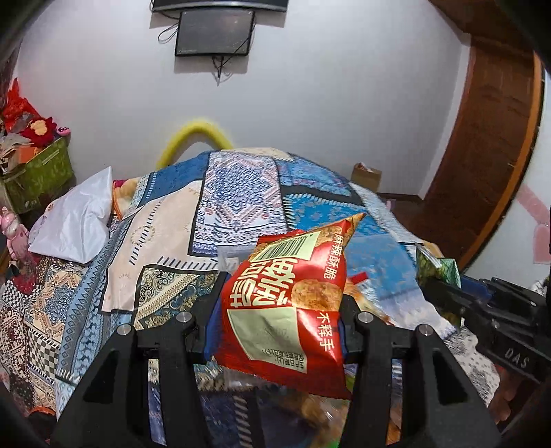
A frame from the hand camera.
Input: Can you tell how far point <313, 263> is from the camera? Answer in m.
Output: About 0.085 metres.
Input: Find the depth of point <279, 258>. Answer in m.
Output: About 0.092 metres.
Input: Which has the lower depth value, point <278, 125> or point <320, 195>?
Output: Point <320, 195>.
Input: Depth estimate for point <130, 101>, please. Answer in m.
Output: About 0.864 metres.
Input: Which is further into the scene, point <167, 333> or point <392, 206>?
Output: Point <392, 206>.
